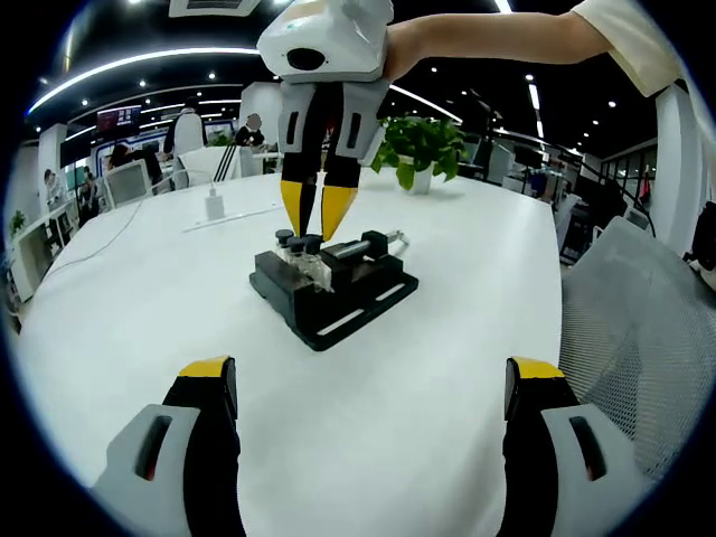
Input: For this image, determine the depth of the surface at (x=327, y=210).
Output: 171 mm
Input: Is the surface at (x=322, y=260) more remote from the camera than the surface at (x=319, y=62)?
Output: Yes
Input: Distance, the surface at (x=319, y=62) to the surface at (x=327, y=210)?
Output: 106 mm
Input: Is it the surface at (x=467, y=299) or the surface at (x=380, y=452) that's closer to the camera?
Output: The surface at (x=380, y=452)
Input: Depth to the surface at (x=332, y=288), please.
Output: 207 mm
